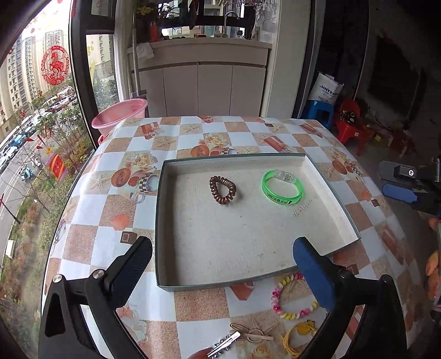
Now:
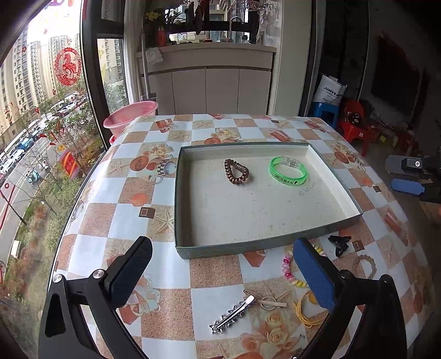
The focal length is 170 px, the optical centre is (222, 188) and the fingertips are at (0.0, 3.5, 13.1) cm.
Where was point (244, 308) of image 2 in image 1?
[230, 343]
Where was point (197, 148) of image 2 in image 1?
[181, 162]
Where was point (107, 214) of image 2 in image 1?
[89, 238]
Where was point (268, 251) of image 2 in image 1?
[257, 283]
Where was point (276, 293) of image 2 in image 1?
[263, 326]
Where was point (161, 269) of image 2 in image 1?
[146, 301]
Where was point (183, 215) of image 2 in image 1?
[164, 245]
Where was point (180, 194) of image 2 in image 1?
[162, 218]
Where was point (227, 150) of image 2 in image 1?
[214, 164]
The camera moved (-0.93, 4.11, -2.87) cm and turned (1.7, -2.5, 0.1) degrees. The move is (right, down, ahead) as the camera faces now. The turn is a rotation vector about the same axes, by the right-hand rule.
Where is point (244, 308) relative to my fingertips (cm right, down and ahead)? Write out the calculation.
Same point in image 1: (230, 343)
Lens distortion: too large to triangulate
Depth ≈ 15.4 cm
Right of the camera ≈ 2.4 cm
Down from the camera ≈ 13.2 cm
From the fingertips = (right, down, depth) - fingertips = (2.4, 13.2, 15.4) - (0.0, 3.5, 13.1) = (2.4, 9.7, 2.3) cm
Between the fingers? no
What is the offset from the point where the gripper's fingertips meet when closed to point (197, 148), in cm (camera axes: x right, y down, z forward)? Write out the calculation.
Same point in image 1: (181, 162)
Lens distortion: small
Without the rotation = (181, 162) rotated by (-1.7, 2.5, -0.1) degrees = (189, 167)
Parallax in y = 167 - 148 = 19 px
Pixels from centre = 167 - 188 = -21 px
Depth = (focal length × move down - pixels from centre × move ahead) / parallax = (170 × 4.11 - (-21) × (-2.87)) / 19 = (698.7 - 60.27) / 19 = 638.43 / 19 = 33.6 cm
Right of the camera ≈ -5.1 cm
Down from the camera ≈ -8.1 cm
From the fingertips = (right, down, depth) - fingertips = (-5.1, -8.1, 33.6) - (0.0, 3.5, 13.1) = (-5.1, -11.6, 20.5) cm
Between the fingers? no
